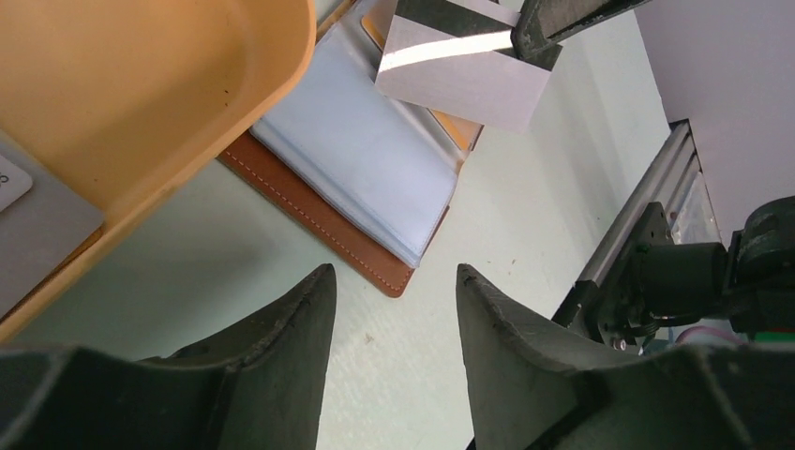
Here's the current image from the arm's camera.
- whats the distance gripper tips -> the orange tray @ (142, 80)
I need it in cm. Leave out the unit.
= 10.8
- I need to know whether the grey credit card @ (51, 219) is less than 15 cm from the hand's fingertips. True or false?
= True.
